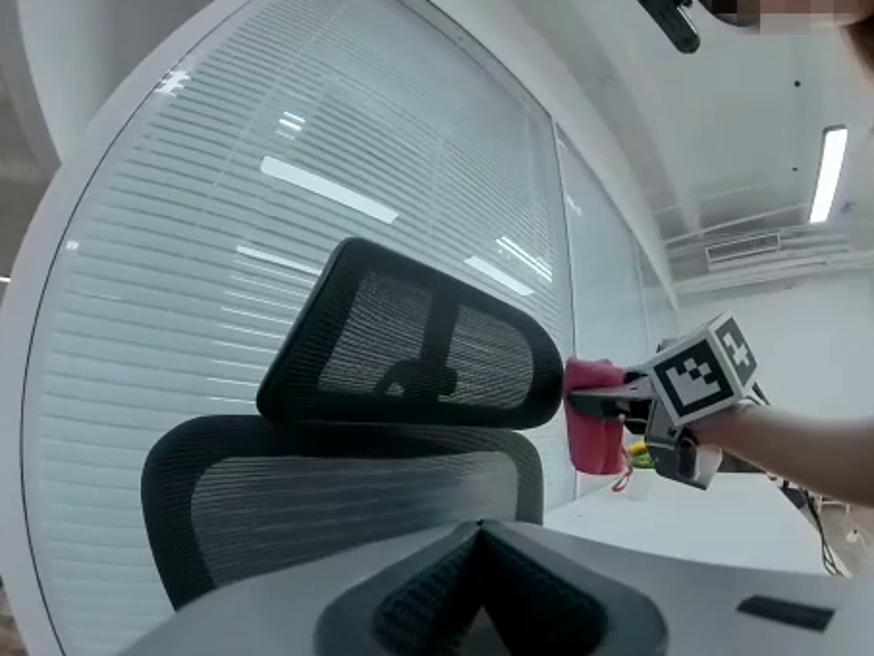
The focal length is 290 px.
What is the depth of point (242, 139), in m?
0.290
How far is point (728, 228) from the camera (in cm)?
250.0
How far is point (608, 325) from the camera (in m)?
1.157
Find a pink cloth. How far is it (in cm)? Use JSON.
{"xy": [595, 442], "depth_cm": 33.1}
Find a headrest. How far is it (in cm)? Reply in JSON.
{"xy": [388, 338], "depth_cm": 26.7}
